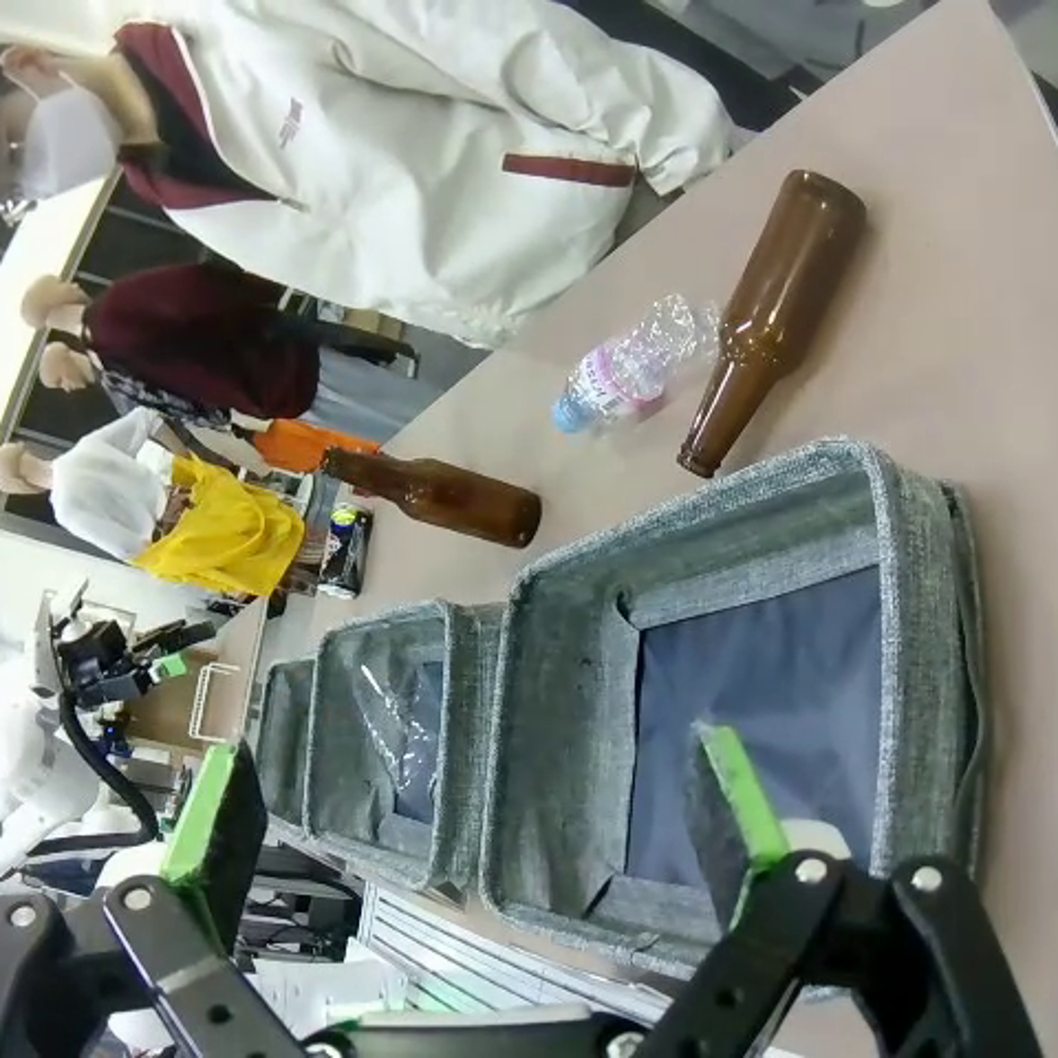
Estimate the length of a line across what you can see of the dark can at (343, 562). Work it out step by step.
Real span ≈ 13.9 cm
Endpoints: (338, 597), (353, 505)
Apparent span = √((353 − 338)² + (597 − 505)²) = 93 px
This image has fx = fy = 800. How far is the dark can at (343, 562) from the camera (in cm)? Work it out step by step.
Distance from the camera = focal length × real span / apparent span = 800 × 13.9 / 93 = 119.6 cm
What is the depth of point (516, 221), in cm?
75.9
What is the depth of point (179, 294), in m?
2.209
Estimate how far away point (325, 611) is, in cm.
124.6
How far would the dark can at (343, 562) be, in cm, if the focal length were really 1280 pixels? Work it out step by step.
Distance from the camera = focal length × real span / apparent span = 1280 × 13.9 / 93 = 191.3 cm
